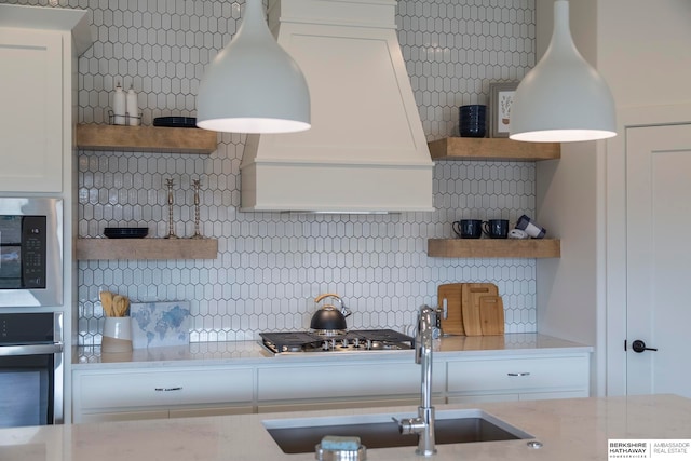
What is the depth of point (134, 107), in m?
4.133
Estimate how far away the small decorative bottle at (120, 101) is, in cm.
410.5
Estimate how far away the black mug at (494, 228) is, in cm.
471.5
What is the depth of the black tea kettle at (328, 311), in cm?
435.5
